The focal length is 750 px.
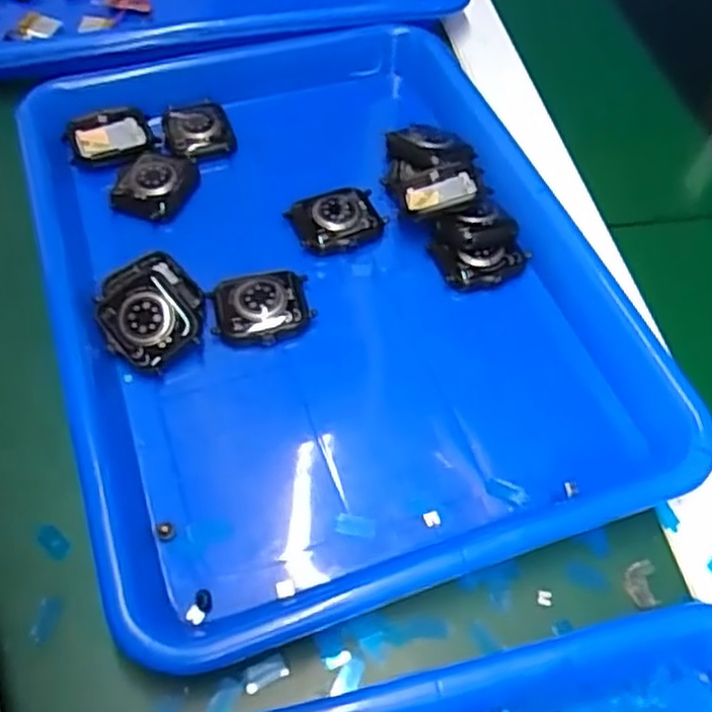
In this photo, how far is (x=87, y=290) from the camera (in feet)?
1.184

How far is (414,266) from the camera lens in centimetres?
38.8

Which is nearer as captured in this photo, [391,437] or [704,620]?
[704,620]

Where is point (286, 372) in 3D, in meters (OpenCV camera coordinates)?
(-0.033, 0.008, 0.356)

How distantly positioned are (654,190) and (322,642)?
101.3 centimetres

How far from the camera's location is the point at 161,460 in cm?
32.5

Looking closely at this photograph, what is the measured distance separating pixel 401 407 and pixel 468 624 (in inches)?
3.89

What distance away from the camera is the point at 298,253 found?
15.48 inches

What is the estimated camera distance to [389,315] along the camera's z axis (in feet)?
1.226

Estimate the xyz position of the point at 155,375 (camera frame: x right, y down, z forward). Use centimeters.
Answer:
(-9.2, 0.9, 34.8)

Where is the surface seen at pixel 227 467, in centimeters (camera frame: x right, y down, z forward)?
(-5.5, 4.8, 32.5)

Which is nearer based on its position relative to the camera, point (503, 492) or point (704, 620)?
point (704, 620)

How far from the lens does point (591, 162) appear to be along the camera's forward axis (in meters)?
1.121

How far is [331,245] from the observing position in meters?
0.389

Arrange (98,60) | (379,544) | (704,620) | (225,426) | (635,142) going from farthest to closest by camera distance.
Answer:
1. (635,142)
2. (98,60)
3. (225,426)
4. (379,544)
5. (704,620)

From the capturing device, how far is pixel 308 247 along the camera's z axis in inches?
15.38

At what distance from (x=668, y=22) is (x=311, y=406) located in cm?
79.3

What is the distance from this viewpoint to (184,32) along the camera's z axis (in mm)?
449

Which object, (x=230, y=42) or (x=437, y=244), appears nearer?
(x=437, y=244)

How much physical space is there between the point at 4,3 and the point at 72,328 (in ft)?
0.969

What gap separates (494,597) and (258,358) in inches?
5.93

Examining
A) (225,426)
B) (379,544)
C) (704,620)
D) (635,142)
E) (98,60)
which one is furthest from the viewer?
(635,142)

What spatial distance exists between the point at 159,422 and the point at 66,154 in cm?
18.2
